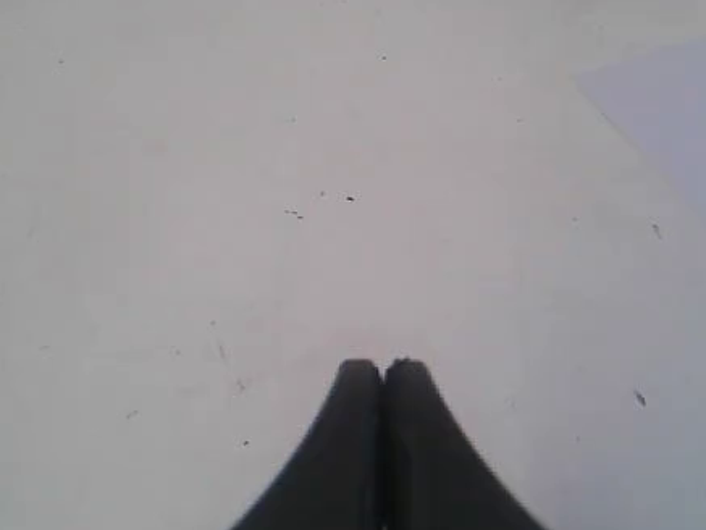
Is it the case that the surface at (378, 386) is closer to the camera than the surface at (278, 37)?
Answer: Yes.
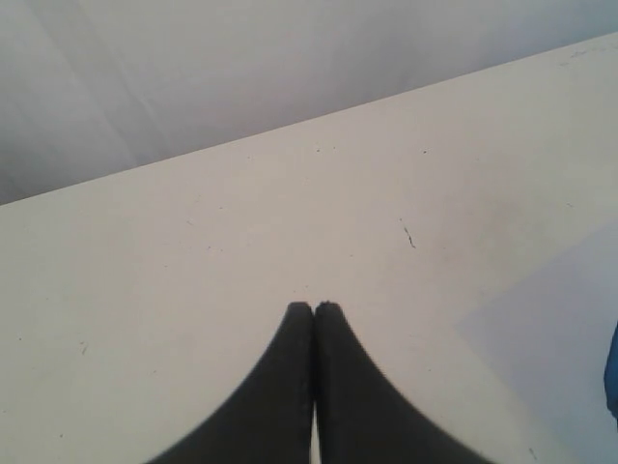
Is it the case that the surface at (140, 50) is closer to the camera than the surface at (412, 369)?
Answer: No.
